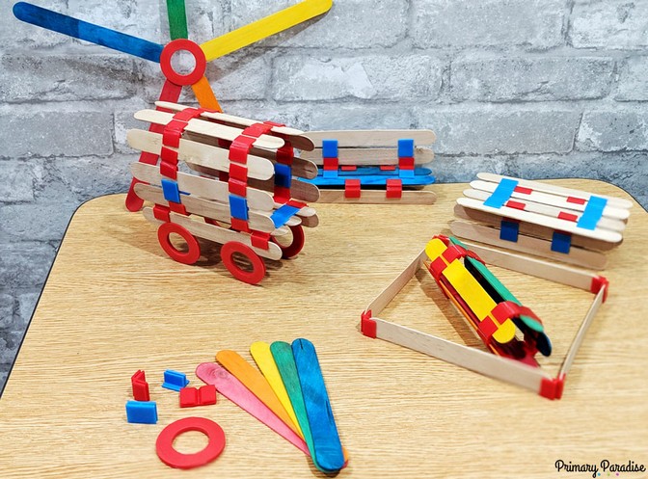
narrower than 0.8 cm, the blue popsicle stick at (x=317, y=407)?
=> No
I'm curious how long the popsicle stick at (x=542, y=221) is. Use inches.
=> ~6 in
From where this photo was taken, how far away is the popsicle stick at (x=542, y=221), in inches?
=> ~38 in
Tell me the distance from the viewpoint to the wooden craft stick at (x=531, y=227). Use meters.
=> ~0.99 m
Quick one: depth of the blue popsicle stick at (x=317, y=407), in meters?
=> ~0.80 m
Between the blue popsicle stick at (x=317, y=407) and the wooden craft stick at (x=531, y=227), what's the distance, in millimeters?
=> ~308 mm
